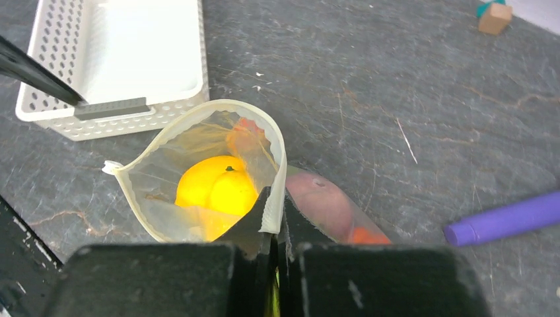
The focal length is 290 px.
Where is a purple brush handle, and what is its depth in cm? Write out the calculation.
Position in the image: (533, 214)
Edge pixels: (500, 207), (508, 235)
Apparent span = √((508 − 500)² + (235 − 207)²) = 29 px
Real span ≈ 3.1 cm
Depth = focal length × real span / apparent span = 290 × 3.1 / 29 = 31.0 cm
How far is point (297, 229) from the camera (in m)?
0.089
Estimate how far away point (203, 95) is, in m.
0.340
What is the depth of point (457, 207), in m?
0.349
